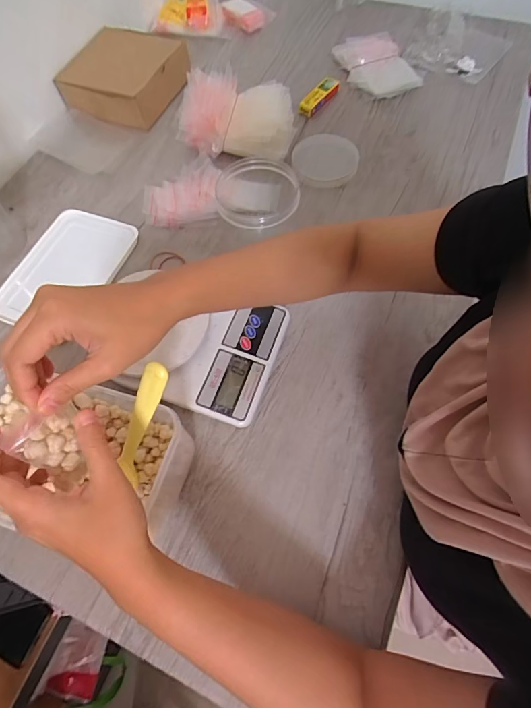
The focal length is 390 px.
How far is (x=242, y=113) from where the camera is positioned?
61.9 cm

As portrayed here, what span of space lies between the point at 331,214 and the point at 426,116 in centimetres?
27.8

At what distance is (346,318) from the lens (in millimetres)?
480

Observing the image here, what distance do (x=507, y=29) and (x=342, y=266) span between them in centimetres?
81.1

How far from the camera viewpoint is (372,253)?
35.5 centimetres

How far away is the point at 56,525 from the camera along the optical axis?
24.3cm

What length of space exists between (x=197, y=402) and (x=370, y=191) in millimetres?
411

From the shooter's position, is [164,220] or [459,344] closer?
[459,344]

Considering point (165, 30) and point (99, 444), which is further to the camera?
point (165, 30)

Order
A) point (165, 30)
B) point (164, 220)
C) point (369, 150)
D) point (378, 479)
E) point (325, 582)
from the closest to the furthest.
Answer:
point (325, 582) < point (378, 479) < point (164, 220) < point (369, 150) < point (165, 30)

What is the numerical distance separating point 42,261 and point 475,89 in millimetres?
774

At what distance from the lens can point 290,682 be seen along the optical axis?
255mm

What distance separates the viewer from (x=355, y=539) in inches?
14.53

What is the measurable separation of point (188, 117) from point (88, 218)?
210mm

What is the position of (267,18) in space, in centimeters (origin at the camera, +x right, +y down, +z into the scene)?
(0.4, -70.4, 81.5)

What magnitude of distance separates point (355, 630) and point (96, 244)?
1.797 feet

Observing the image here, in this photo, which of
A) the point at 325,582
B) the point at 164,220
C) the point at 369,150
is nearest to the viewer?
the point at 325,582

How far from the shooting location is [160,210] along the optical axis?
1.793ft

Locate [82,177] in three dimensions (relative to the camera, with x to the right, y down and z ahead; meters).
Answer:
(-0.286, -0.276, 0.605)

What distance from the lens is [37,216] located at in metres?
0.58

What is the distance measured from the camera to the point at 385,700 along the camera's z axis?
252 mm

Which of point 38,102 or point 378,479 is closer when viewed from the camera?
point 378,479

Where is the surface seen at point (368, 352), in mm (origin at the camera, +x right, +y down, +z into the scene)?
(121, -1, 457)
